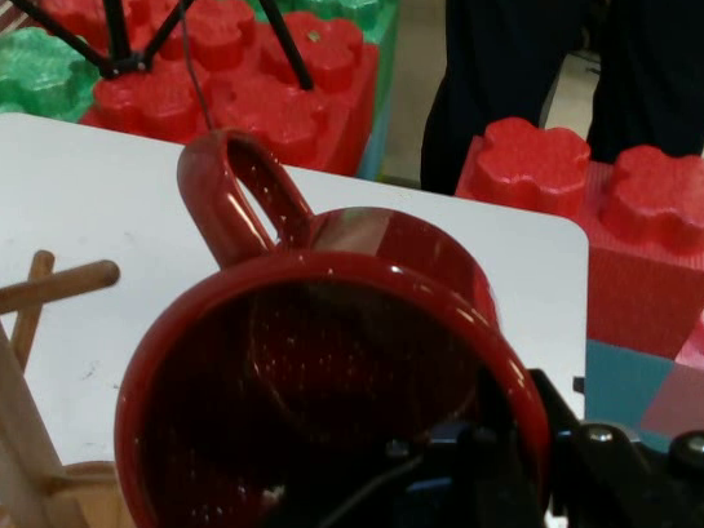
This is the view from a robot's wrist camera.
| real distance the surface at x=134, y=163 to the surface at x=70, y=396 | 10 in |
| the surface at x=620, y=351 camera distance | 37 in |
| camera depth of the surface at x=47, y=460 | 15 in |
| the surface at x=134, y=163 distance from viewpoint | 30 in |
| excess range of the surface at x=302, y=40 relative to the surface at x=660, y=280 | 6 in |
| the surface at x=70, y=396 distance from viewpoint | 23 in |
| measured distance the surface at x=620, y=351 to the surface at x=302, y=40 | 22 in |
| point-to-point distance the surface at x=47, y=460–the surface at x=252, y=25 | 31 in |
